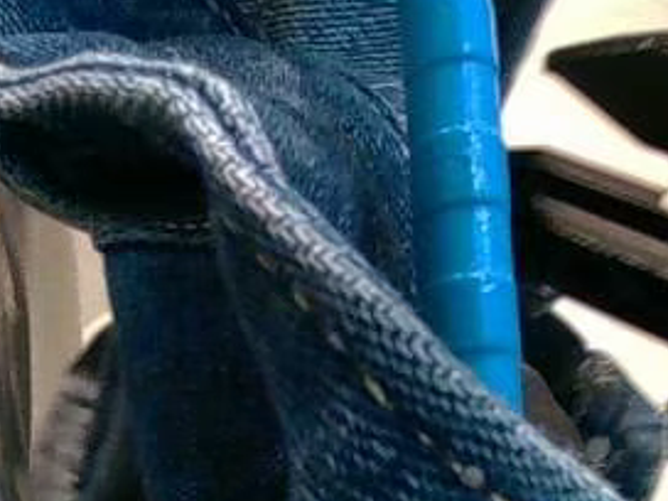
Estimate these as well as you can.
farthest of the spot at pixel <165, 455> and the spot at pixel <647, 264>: The spot at pixel <647, 264>
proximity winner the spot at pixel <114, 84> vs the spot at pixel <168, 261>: The spot at pixel <114, 84>
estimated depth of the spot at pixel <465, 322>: 67mm
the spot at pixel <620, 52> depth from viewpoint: 202mm
